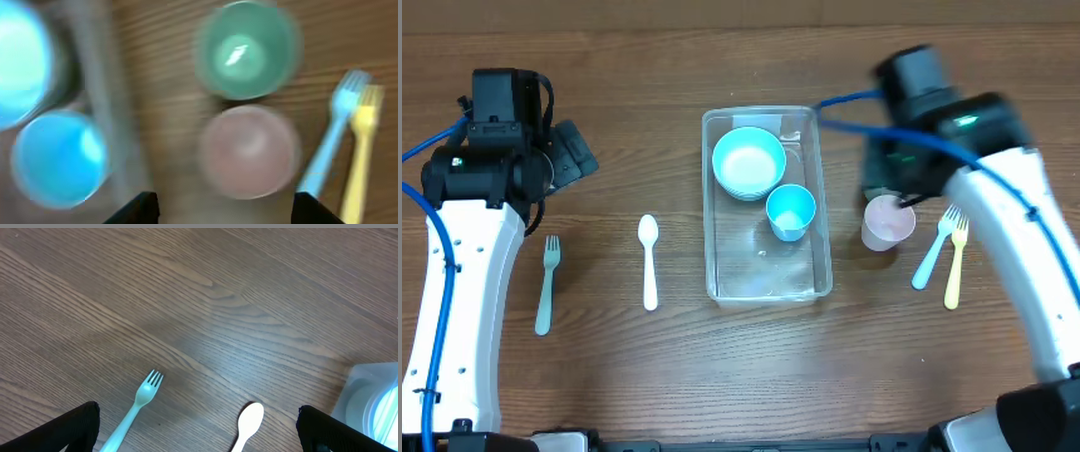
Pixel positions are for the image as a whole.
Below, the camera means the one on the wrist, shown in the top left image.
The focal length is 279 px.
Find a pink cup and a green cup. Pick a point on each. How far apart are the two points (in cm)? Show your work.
Pink cup: pixel (247, 150), depth ≈ 23.5 cm
Green cup: pixel (247, 50), depth ≈ 29.6 cm
Offset in the image plane ≈ 9.7 cm
Depth offset = 29.6 - 23.5 = 6.1 cm
Total distance = √(offset in the image plane² + depth offset²) = √(9.7² + 6.1²) = 11.5 cm
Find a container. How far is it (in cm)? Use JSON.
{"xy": [89, 55], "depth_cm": 30.3}
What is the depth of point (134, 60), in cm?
30.3
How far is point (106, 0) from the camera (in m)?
0.298
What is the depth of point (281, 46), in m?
0.244
